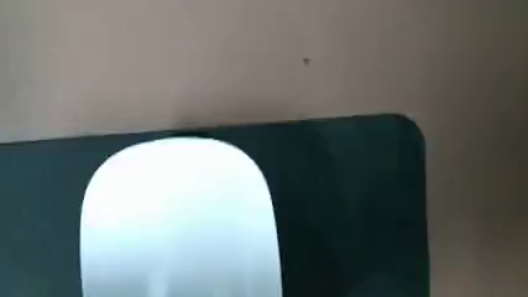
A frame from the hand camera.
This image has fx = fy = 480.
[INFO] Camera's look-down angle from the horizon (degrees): 84
